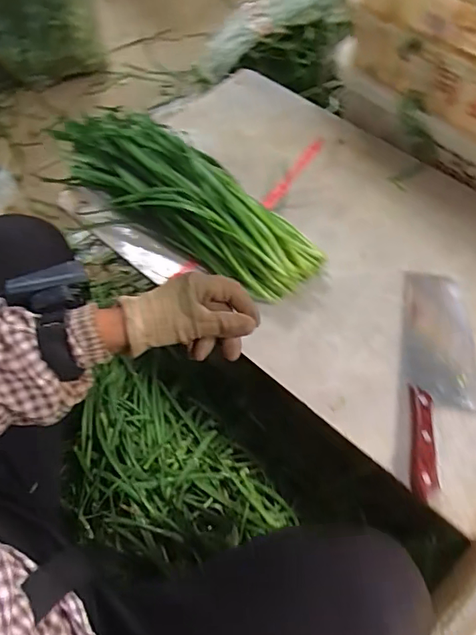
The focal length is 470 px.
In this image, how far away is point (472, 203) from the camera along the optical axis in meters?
0.683

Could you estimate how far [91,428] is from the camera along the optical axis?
688 mm

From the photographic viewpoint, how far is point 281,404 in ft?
2.559

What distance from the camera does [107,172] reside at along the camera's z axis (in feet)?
2.265

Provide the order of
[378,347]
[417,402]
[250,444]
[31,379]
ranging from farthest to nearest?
[250,444] > [378,347] > [417,402] > [31,379]

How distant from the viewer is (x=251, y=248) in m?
0.576

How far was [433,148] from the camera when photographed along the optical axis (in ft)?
2.383

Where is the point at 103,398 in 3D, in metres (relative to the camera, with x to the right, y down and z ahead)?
(-0.208, 0.126, 0.736)

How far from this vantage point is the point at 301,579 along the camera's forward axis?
1.389ft

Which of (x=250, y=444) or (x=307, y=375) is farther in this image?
(x=250, y=444)

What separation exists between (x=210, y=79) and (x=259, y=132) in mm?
323

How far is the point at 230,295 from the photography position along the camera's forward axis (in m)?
0.445

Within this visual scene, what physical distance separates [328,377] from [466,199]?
362mm

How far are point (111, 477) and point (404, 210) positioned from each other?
54.6 centimetres

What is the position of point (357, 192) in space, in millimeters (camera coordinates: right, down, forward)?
(176, -184, 701)

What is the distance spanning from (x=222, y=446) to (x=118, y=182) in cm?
40.8

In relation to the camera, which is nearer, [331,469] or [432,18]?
[432,18]

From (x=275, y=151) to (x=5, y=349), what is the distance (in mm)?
519

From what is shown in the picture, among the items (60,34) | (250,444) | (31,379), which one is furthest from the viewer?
(60,34)

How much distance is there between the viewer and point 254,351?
0.567 metres

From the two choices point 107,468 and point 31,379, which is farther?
point 107,468

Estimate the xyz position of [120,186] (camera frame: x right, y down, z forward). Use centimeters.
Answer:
(-16.5, -18.2, 66.6)

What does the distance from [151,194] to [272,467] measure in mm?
422
